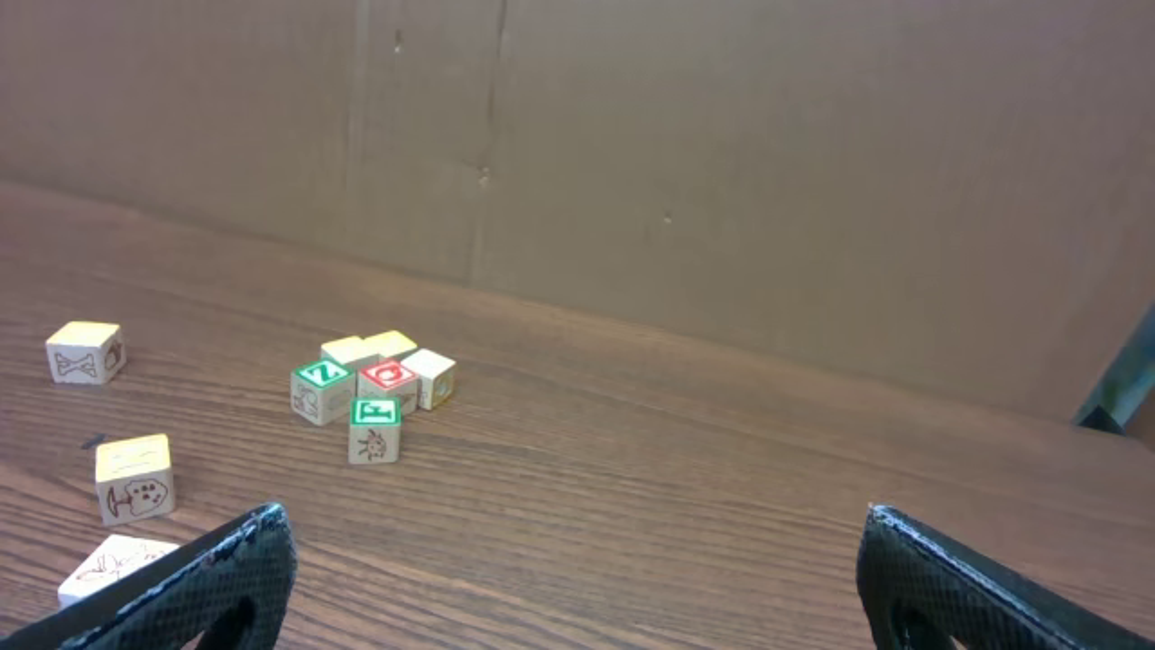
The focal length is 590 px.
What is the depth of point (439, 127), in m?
0.589
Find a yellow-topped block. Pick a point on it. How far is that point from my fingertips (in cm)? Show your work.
Where the fingertips would meet: pixel (571, 537), depth: about 9.5 cm
Yellow-topped block: pixel (136, 473), depth: about 28.9 cm
Ahead = object depth - fingertip depth = 28.9 - 9.5 = 19.4 cm
Right of the fingertips: about -21.7 cm
Down from the fingertips: about 4.1 cm
Straight-line distance = sqrt(ahead^2 + right^2 + down^2) = sqrt(19.4^2 + (-21.7)^2 + 4.1^2) = 29.4 cm
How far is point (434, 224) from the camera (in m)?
0.629
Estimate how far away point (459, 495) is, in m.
0.361
